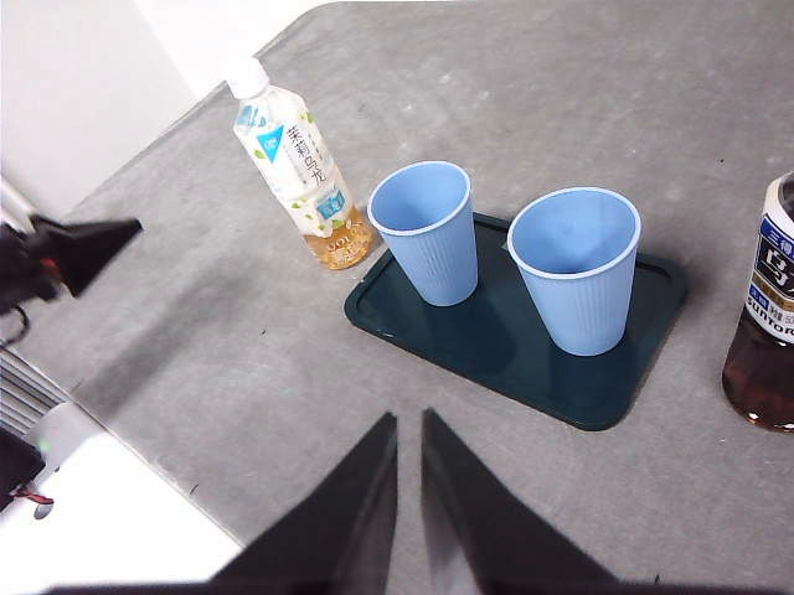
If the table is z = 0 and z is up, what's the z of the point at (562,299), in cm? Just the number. 8.2
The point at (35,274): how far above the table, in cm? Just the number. 15.7
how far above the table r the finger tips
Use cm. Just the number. 27.1
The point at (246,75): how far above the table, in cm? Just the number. 21.8
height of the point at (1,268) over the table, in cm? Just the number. 17.9
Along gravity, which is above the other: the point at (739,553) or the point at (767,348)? point at (767,348)
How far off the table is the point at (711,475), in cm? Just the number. 0.0
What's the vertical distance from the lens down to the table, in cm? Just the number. 38.0
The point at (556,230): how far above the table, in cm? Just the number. 8.0
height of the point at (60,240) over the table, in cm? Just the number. 16.3
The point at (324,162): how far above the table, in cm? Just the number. 12.0
